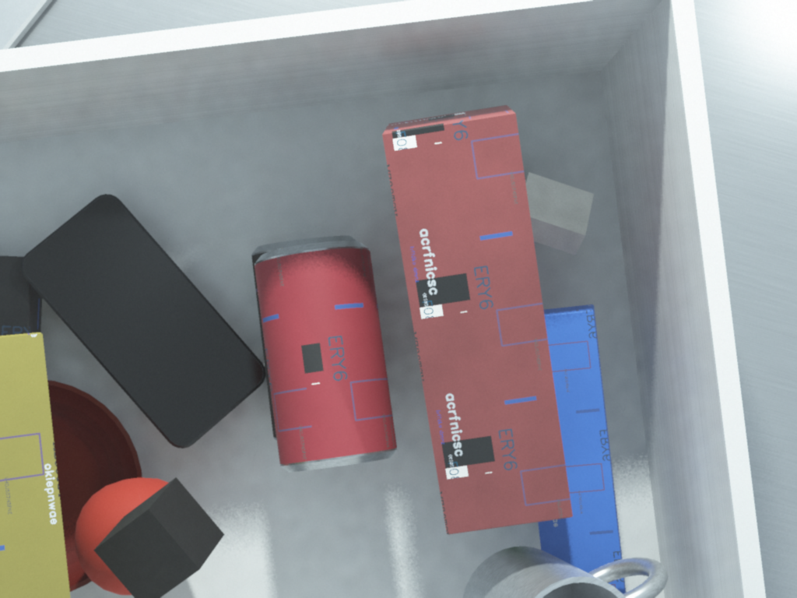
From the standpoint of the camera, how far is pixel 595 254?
0.846m

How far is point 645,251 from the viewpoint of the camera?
0.769 metres

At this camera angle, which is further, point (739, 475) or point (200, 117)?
point (200, 117)

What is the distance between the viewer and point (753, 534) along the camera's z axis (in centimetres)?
62.8

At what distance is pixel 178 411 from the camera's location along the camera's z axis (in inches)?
31.89

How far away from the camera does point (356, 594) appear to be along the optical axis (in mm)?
845

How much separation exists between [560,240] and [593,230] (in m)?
0.074

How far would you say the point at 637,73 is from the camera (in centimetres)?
73.2

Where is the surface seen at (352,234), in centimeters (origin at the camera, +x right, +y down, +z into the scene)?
(-2.9, -4.1, 84.6)

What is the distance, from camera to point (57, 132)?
0.832m

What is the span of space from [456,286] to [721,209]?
10.33 inches

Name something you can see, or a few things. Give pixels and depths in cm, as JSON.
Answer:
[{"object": "block", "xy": [557, 212], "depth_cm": 77.6}]

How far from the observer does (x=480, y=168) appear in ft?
2.139

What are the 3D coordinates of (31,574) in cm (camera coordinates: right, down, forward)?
(-18.0, 13.5, 64.5)

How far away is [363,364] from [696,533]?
205 mm

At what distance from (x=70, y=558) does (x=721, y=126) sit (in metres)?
0.500

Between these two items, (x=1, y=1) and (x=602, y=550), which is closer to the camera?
(x=602, y=550)

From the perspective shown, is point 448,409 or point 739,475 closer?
point 739,475
